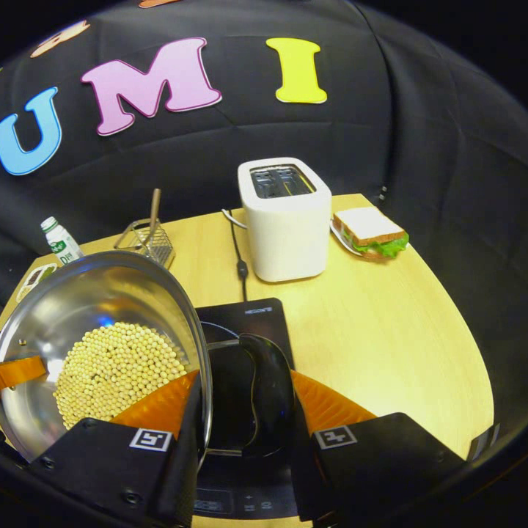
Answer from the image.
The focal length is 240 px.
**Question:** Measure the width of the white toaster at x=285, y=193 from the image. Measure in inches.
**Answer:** 5 inches

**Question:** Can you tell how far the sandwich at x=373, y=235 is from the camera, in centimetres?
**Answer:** 36 centimetres

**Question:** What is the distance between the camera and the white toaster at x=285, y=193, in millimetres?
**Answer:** 310 millimetres

